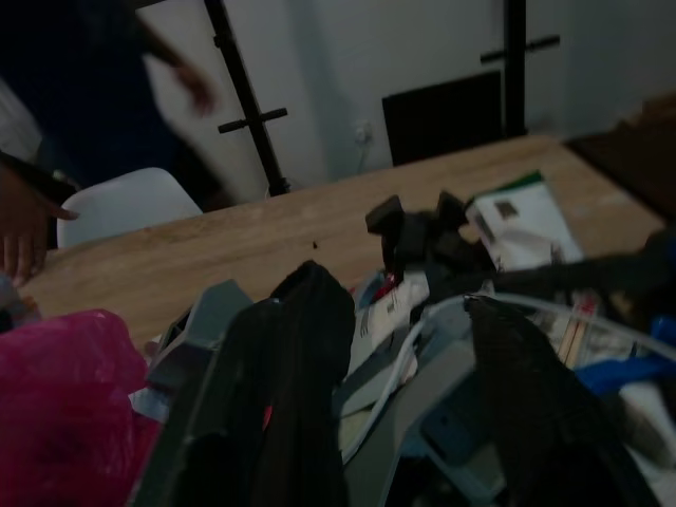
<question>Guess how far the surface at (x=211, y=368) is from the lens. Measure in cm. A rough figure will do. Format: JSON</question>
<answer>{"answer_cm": 7}</answer>
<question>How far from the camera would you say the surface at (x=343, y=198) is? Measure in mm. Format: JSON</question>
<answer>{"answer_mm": 679}</answer>
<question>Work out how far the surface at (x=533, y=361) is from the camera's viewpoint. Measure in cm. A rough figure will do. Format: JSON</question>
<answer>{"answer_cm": 8}</answer>
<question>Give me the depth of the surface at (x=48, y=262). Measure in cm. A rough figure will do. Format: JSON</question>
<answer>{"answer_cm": 75}</answer>
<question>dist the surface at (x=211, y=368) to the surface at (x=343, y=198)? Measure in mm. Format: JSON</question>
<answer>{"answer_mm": 616}</answer>
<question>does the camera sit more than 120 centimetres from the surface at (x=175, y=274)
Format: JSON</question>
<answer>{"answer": false}</answer>
